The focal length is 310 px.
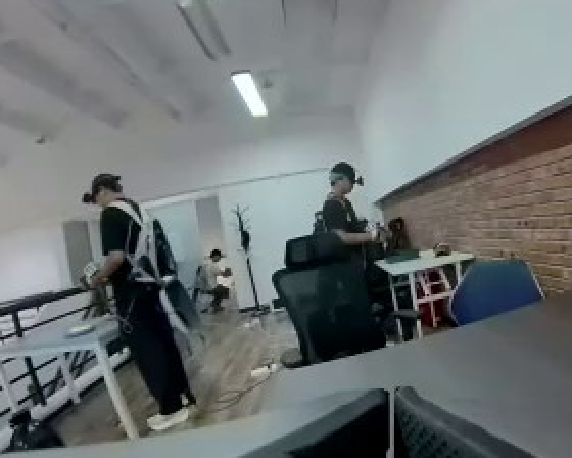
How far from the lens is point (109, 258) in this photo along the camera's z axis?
221.7 centimetres

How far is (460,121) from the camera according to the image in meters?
1.711

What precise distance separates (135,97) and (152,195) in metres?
1.783

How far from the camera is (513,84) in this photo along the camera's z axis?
1.109 m

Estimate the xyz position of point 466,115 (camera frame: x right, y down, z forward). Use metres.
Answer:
(1.081, -0.733, 1.622)

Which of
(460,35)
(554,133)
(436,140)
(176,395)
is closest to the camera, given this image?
(554,133)

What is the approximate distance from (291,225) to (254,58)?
10.224 feet

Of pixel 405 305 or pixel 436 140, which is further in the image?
pixel 405 305

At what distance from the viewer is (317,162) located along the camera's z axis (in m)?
5.756

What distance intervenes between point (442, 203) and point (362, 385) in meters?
2.328

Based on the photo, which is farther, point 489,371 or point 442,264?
point 442,264

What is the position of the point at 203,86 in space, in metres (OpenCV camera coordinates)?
(-1.389, -2.214, 4.845)

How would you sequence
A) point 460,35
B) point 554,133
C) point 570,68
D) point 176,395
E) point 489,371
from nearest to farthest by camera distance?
1. point 489,371
2. point 570,68
3. point 554,133
4. point 460,35
5. point 176,395

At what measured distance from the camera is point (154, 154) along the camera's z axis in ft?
19.792

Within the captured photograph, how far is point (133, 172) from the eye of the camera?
19.839 ft

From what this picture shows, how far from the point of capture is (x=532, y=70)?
959mm

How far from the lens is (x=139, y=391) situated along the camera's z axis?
3162 mm

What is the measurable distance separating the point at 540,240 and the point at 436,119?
1269mm

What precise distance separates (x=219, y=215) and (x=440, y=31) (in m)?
4.867

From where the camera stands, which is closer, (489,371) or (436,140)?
(489,371)

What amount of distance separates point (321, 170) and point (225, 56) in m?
2.978

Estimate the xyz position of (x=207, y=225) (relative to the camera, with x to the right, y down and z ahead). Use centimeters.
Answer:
(-146.6, -5.8, 595.0)

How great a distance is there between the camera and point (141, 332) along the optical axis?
2.371m
